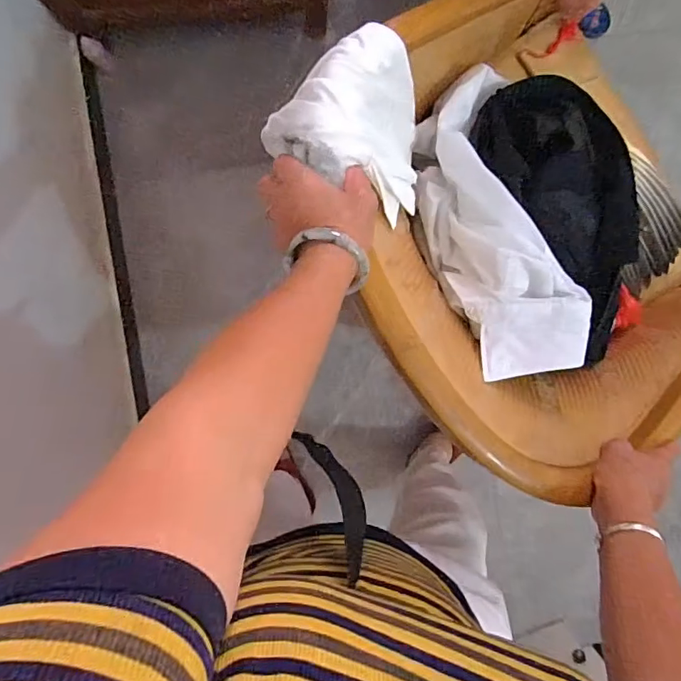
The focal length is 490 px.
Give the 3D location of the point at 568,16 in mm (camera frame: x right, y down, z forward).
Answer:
(367, -521, 723)

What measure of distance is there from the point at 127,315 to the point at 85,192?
0.945 feet

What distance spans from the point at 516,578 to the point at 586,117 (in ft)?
3.585

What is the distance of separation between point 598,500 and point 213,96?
1126 millimetres

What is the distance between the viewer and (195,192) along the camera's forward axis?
4.105ft

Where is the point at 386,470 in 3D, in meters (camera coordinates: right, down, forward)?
(0.118, 0.321, 1.252)

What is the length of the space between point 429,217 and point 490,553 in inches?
40.34

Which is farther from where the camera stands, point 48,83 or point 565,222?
point 48,83

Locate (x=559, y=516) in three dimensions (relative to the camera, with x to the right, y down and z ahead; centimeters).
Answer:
(51.3, 40.9, 114.8)

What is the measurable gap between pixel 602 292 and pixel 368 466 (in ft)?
2.621

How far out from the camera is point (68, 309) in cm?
92.3

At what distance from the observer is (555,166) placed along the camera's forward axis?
1.923 ft

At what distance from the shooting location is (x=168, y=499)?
0.225 meters

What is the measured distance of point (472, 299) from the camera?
55.4 centimetres

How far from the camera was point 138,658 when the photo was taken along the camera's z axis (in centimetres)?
17.1

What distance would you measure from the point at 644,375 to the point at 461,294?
1.016 ft

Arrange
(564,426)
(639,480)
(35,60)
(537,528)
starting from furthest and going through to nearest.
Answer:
1. (537,528)
2. (35,60)
3. (564,426)
4. (639,480)

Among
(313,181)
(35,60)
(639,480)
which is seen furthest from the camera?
(35,60)

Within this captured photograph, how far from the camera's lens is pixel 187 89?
1.125m

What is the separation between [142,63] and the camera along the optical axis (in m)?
1.074

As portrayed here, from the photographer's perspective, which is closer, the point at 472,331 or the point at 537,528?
the point at 472,331

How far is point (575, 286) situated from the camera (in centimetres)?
56.3

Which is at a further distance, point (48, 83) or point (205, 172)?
point (205, 172)
